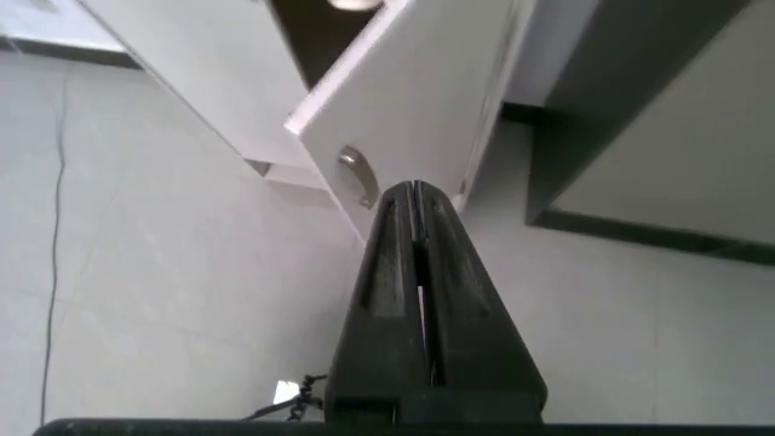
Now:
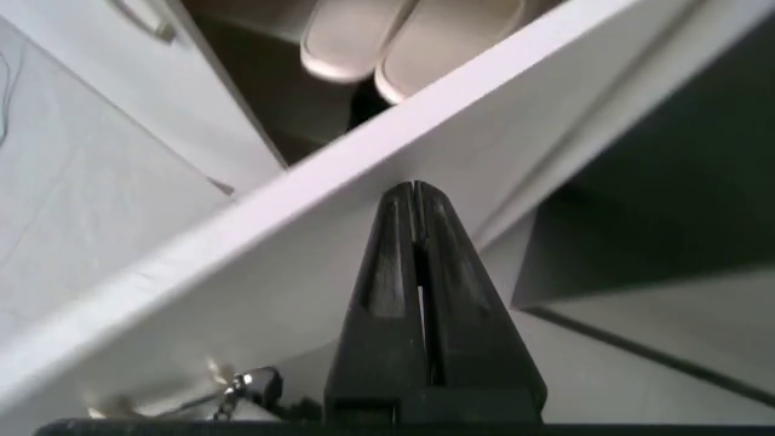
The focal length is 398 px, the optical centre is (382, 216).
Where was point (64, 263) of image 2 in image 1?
[134, 262]
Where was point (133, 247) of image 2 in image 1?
[190, 238]
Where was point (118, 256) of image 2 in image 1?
[178, 248]
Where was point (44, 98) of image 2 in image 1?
[90, 132]
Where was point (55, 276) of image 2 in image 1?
[127, 275]
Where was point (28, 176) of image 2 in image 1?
[89, 197]
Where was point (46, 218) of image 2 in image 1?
[111, 229]
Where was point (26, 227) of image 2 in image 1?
[96, 239]
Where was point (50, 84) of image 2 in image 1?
[93, 119]
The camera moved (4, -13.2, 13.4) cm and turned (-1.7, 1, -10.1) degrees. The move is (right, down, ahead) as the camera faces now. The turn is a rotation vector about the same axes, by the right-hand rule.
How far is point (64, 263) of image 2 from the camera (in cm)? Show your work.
Same point in image 1: (134, 262)
Lens distortion: small
With the camera's turn undone = (134, 262) rotated by (1.7, -1, 10.1) degrees = (121, 205)
Disparity in y = 205 - 263 = -58 px
Pixels from centre = 205 - 216 = -11 px
Depth = (focal length * move down - pixels from centre * move ahead) / disparity = (398 * (-13.2) - (-11) * 13.4) / (-58) = (-5253.6 - (-147.4)) / (-58) = -5106.2 / (-58) = 88.0 cm
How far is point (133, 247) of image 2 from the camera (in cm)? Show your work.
Same point in image 1: (190, 238)
Lens distortion: small
With the camera's turn undone = (190, 238) rotated by (1.7, -1, 10.1) degrees = (182, 191)
Disparity in y = 191 - 247 = -56 px
Pixels from centre = 191 - 216 = -25 px
Depth = (focal length * move down - pixels from centre * move ahead) / disparity = (398 * (-13.2) - (-25) * 13.4) / (-56) = (-5253.6 - (-335)) / (-56) = -4918.6 / (-56) = 87.8 cm
